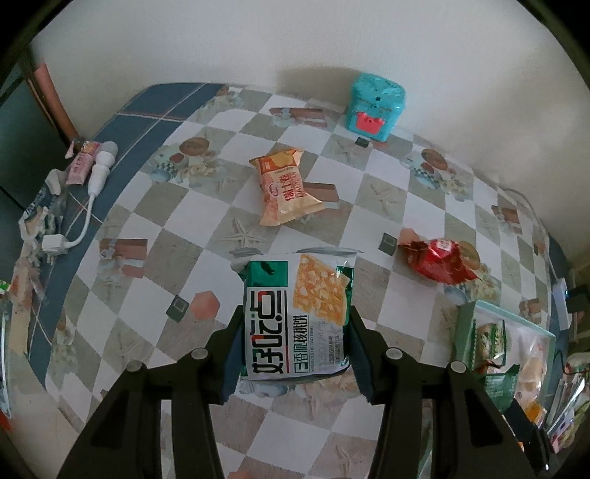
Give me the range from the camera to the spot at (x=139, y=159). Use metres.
around 0.287 metres
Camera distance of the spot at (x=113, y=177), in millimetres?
around 273 millimetres
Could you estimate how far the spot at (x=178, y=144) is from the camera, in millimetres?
around 298 millimetres
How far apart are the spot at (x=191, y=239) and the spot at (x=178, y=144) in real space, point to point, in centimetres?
around 18.2 centimetres
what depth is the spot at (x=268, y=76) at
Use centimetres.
around 34.0 centimetres
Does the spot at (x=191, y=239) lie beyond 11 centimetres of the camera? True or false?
true
